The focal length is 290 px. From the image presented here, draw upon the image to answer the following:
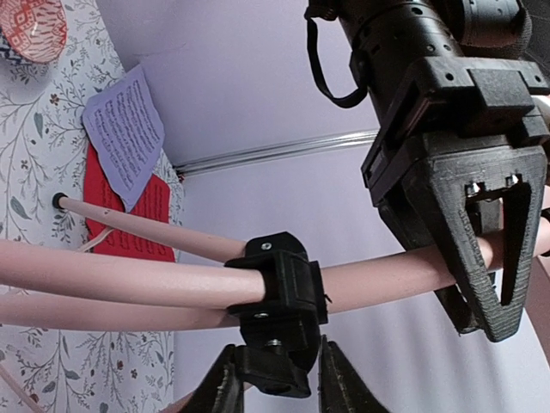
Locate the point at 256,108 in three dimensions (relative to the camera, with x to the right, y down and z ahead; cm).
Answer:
(-4.9, -24.1, 70.9)

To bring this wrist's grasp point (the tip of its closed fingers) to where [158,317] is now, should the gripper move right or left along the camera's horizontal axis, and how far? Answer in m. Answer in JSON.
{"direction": "left", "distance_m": 0.047}

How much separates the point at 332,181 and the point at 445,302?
64.3 centimetres

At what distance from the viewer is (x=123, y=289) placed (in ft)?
0.222

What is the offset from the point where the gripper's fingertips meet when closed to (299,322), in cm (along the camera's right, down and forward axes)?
(0.6, -1.5, -0.5)

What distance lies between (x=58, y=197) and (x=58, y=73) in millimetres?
176

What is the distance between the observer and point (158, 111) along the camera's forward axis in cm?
67.0

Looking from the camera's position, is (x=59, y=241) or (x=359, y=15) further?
(x=59, y=241)

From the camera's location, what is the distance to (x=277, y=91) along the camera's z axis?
26.53 inches

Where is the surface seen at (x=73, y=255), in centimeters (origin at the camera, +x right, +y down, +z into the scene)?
(-5.5, 1.4, 6.6)

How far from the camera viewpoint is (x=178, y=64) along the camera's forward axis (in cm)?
58.1

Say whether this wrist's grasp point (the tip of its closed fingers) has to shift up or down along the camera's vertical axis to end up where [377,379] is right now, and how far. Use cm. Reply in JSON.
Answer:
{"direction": "down", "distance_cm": 26.8}

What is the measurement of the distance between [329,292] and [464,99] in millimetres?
81

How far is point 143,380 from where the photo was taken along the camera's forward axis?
1.259 feet

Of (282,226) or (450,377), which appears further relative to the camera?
(282,226)

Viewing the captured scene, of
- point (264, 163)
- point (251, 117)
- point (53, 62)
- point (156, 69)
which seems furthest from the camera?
point (264, 163)

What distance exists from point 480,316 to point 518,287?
0.81 inches

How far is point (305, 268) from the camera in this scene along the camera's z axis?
0.090 metres

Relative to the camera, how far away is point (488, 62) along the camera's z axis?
0.249 feet

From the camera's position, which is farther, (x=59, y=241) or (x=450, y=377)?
(x=450, y=377)

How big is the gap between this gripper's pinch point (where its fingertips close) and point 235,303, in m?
0.030

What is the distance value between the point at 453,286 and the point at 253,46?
24.08 inches

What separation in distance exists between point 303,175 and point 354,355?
0.462 m

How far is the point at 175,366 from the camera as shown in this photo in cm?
50.5

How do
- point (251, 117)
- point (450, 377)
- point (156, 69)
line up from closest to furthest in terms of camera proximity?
point (450, 377) → point (156, 69) → point (251, 117)

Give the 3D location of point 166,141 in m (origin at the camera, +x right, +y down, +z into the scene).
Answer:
(-0.298, -0.172, 0.748)

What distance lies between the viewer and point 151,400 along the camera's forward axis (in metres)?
0.383
